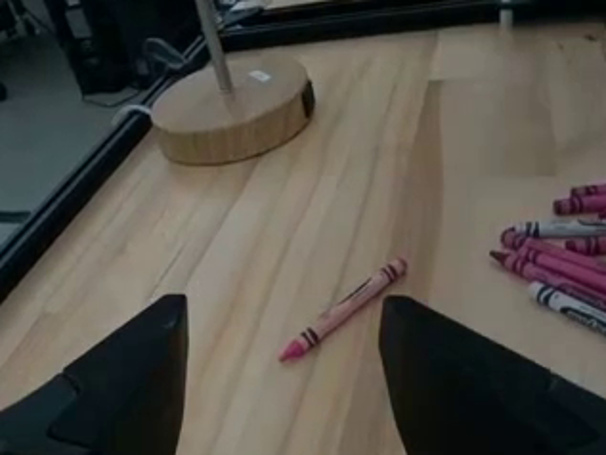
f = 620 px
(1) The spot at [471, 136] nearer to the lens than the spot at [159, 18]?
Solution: Yes
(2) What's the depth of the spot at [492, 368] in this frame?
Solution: 8.0 cm
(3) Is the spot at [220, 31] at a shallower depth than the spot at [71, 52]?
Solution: Yes
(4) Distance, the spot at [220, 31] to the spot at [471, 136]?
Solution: 37.4 cm
